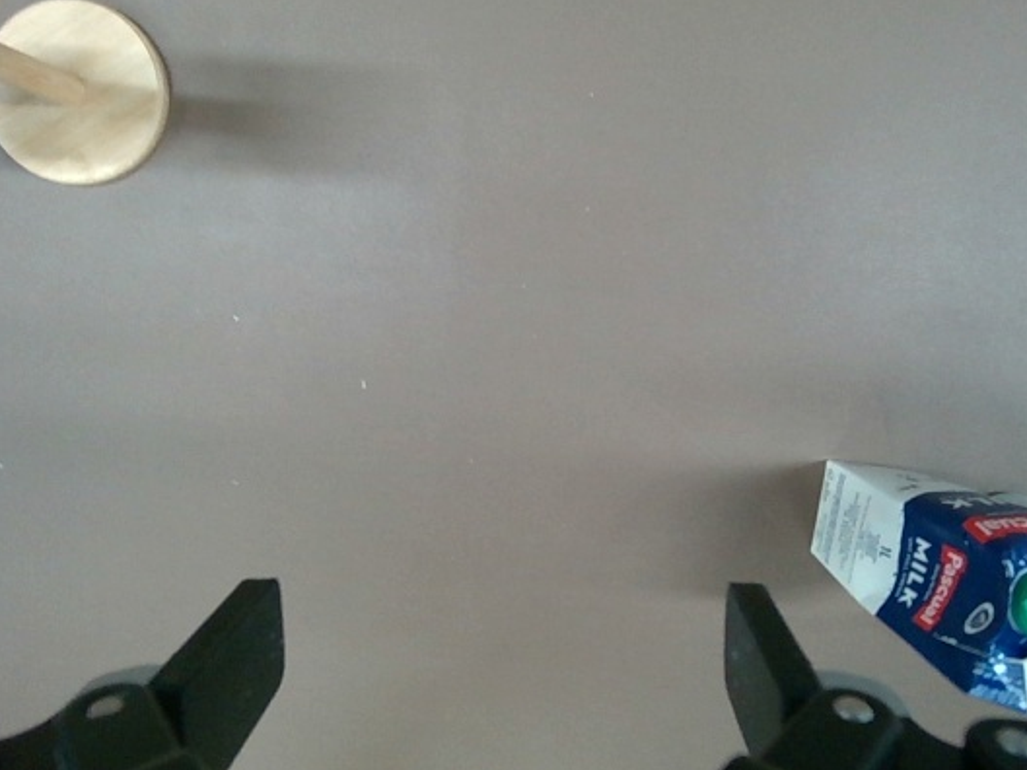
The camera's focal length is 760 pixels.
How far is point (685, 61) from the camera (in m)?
0.52
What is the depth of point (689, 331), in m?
0.54
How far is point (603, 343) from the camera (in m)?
0.54
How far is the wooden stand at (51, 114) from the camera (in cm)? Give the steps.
True span: about 11.9 cm
Edge pixels: (38, 4), (59, 182)
Span in the image = sqrt((59 - 38)^2 + (182 - 4)^2) = 179 px
Distance = focal length * true span / span in the image = 760 * 11.9 / 179 = 50.5 cm
